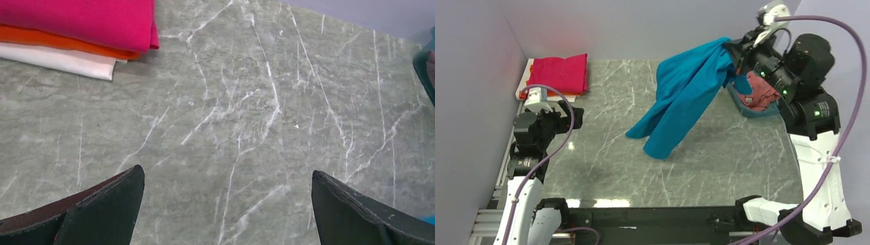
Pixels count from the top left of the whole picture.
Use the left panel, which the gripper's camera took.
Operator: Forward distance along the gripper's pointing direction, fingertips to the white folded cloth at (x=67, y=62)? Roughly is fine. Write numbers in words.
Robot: twenty-two centimetres
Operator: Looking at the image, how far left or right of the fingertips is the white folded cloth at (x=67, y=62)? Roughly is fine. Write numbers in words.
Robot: left: twenty-one centimetres
